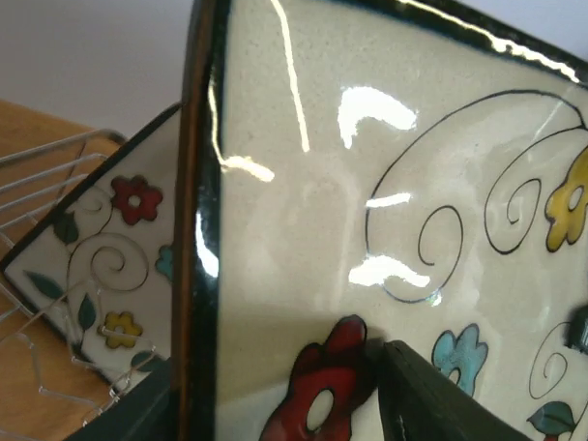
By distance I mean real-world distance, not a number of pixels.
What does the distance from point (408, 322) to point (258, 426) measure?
45 mm

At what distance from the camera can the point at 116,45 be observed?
38.6cm

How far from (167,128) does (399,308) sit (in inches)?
8.61

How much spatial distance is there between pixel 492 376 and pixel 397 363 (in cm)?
7.7

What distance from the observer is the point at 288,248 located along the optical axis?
0.08m

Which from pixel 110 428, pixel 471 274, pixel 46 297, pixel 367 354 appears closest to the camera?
pixel 110 428

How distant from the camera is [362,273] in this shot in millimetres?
87

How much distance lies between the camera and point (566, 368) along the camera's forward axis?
0.548 ft

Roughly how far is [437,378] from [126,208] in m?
0.26

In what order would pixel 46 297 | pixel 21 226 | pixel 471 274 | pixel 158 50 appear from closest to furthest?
pixel 471 274 < pixel 46 297 < pixel 21 226 < pixel 158 50

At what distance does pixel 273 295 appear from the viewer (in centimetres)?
7.4

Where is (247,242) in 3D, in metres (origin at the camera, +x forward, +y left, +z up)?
(0.070, 0.009, -0.004)

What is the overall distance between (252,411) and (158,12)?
1.315 ft

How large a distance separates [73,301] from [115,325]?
39mm

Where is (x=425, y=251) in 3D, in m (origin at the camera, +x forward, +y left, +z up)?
(0.099, -0.034, -0.008)

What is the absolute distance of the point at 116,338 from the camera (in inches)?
12.18

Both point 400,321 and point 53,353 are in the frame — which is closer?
point 400,321

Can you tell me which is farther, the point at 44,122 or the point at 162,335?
the point at 44,122

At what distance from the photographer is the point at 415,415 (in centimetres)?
6.8

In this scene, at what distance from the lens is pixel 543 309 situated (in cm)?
14.3

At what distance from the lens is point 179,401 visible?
0.07m

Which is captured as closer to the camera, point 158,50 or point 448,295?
point 448,295

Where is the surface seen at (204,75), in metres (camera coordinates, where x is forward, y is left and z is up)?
(0.064, 0.015, 0.024)
